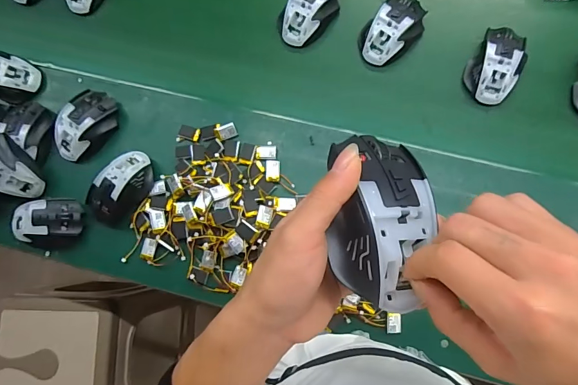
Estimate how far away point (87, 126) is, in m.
0.568
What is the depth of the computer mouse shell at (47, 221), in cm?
57.1
